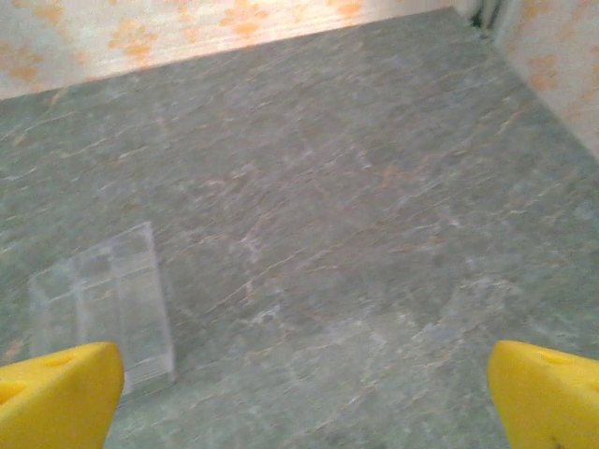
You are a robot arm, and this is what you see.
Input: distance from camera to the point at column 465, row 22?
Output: It's roughly 50.0 centimeters from the lens.
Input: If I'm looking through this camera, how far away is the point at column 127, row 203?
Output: Close to 36.6 centimeters.
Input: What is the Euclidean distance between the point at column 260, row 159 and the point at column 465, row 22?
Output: Roughly 35.8 centimeters in a straight line.
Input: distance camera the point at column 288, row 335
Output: The depth is 28.8 centimeters.
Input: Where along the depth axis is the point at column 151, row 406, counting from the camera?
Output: Maybe 26.6 centimeters.
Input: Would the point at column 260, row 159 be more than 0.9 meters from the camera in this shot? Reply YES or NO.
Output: NO
